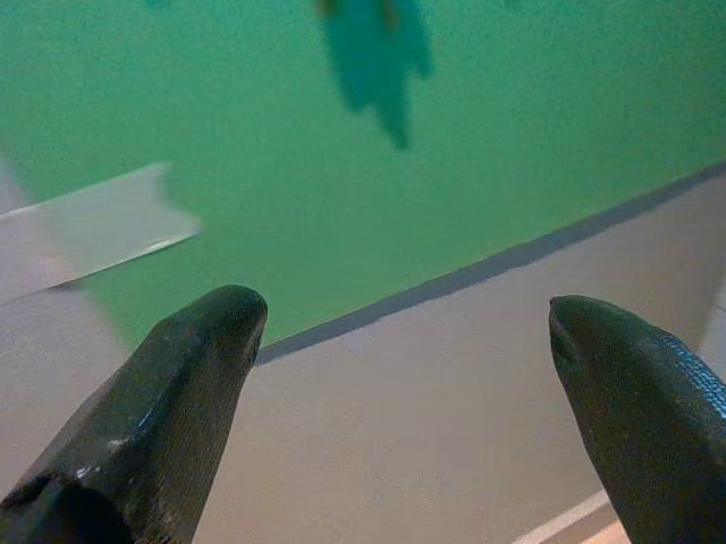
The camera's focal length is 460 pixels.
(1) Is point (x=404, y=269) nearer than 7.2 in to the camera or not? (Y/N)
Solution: N.
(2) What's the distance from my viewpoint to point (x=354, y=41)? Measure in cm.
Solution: About 24.2 cm.
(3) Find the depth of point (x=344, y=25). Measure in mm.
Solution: About 236 mm.
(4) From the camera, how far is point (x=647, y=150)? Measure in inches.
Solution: About 14.8 in.
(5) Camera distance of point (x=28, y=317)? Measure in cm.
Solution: About 25.1 cm.
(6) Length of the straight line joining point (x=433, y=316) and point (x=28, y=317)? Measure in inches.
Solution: About 10.7 in.
